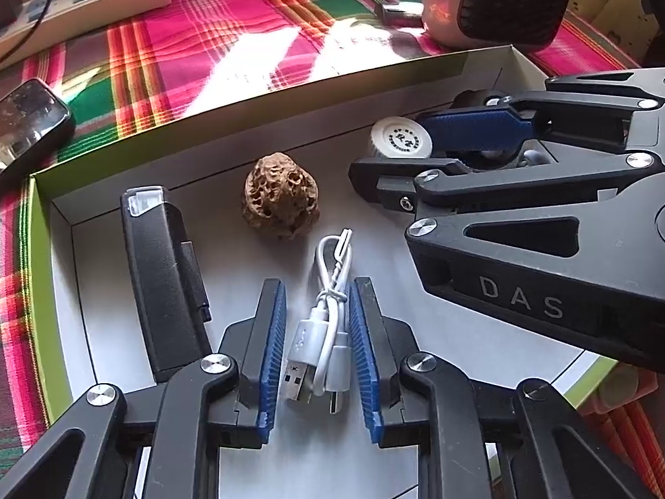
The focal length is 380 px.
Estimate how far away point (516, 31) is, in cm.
21.5
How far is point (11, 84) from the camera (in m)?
0.20
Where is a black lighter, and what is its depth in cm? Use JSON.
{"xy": [162, 280], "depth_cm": 10.2}
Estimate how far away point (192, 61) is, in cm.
20.9
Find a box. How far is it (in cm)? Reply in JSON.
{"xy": [217, 120], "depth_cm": 13.6}
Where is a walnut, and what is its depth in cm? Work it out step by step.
Position in the image: (280, 204)
Endpoints: (274, 235), (290, 156)
Size in pixels = sqrt((290 - 274)^2 + (235 - 156)^2) = 81 px
True size: about 2.7 cm
Depth = focal length * true size / size in pixels = 380 * 2.7 / 81 = 12.7 cm
